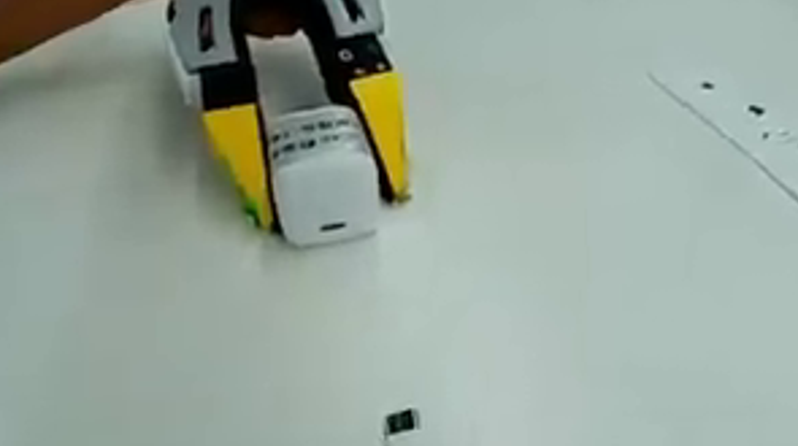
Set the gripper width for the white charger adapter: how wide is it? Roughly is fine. 35mm
